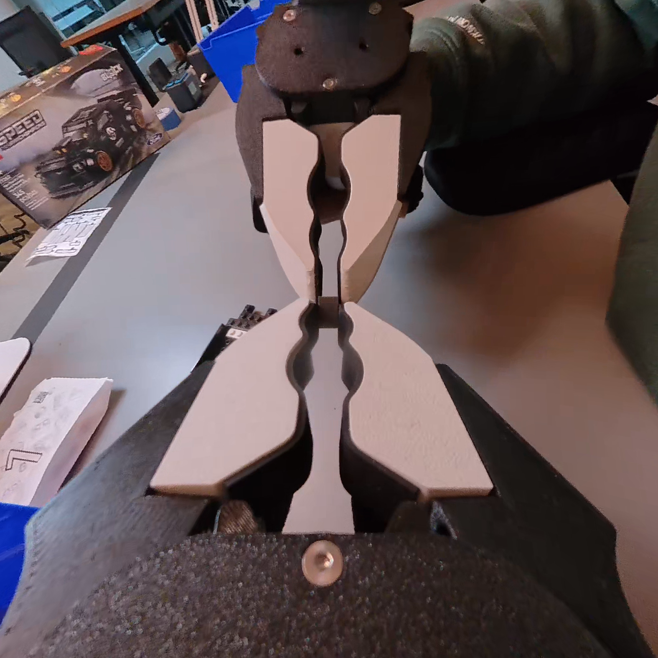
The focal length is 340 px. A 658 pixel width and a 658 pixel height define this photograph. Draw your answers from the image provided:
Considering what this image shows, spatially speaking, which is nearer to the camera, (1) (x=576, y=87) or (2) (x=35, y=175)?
(1) (x=576, y=87)

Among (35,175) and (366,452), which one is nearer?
(366,452)

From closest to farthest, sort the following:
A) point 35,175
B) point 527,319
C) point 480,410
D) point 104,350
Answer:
point 480,410, point 527,319, point 104,350, point 35,175

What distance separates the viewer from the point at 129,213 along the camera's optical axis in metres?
0.495

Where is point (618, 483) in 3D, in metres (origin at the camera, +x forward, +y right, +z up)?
(0.154, 0.133, -0.071)

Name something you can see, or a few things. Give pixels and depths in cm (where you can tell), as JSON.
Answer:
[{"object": "sheet", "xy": [67, 234], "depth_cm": 50.4}, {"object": "black brick assembly", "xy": [247, 318]}, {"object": "toy car set box", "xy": [58, 138], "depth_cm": 50.8}, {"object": "plate", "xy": [328, 314], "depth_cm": 14.8}, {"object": "grey table", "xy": [171, 277], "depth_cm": 36.4}]

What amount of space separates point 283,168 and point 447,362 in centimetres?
14.7

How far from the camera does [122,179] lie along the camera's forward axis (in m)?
0.589

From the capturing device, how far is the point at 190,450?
0.069m

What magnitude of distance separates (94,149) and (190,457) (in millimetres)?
670

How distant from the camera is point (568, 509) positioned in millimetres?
60

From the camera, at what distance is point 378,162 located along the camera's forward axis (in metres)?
0.153

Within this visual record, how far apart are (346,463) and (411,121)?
15.2cm

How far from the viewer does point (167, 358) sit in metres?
0.293

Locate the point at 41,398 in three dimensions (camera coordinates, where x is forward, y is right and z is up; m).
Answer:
(0.299, -0.255, -0.062)

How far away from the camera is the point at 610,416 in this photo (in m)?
0.170

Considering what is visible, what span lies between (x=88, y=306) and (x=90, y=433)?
179mm

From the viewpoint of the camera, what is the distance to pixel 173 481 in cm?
6.3
